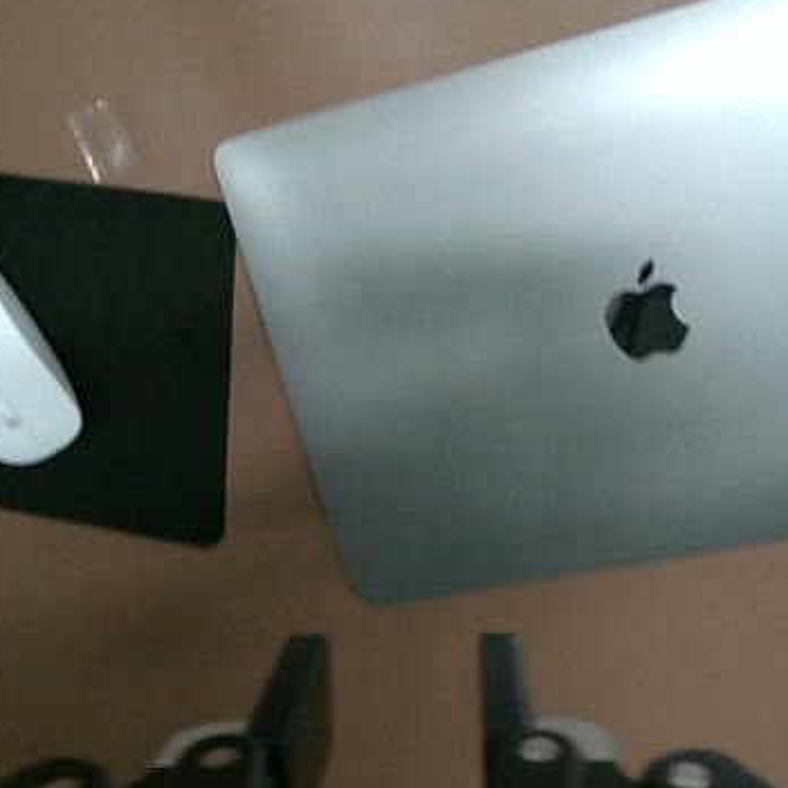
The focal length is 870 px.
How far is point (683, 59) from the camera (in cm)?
31.6
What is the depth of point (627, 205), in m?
0.33
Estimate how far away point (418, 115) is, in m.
0.33
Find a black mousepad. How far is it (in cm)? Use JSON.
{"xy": [120, 272], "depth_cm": 37.7}
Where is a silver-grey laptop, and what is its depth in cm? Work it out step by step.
Pixel: (703, 277)
Edges: (614, 28), (761, 540)
Apparent size = √((761 - 614)² + (540 - 28)²) = 533 px
Real size ≈ 21.0 cm
Depth = focal length × real size / apparent size = 870 × 21.0 / 533 = 34.3 cm
